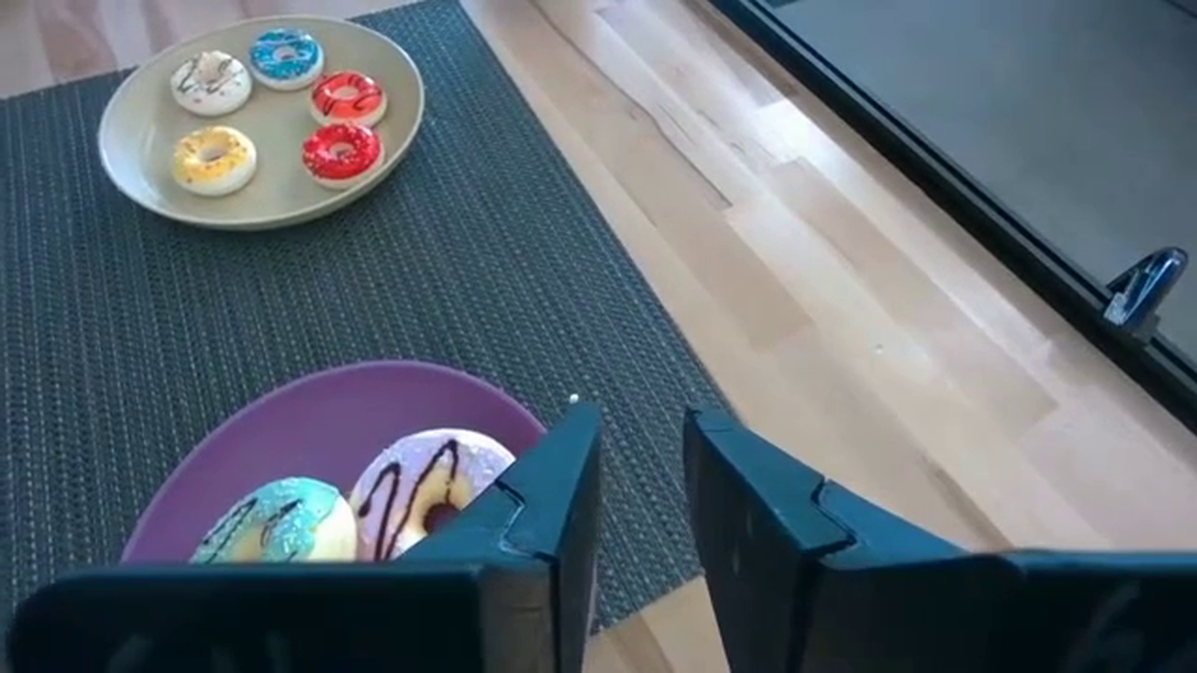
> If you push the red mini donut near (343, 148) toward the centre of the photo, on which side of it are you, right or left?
left
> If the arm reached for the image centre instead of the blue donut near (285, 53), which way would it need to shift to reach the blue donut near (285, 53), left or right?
left
